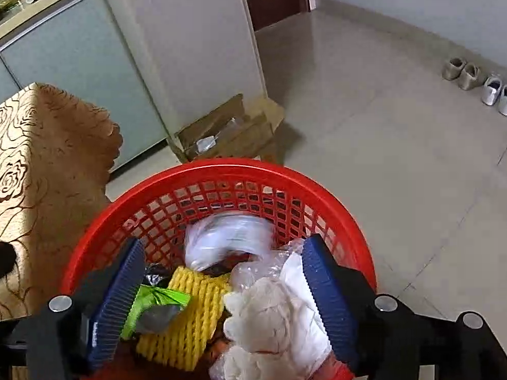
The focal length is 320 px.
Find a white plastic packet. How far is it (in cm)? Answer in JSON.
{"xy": [216, 236], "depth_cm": 25.3}
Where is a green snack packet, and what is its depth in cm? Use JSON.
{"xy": [156, 306], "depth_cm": 18.7}
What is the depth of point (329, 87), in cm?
134.1
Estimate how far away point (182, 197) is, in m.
0.255
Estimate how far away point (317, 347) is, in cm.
16.6
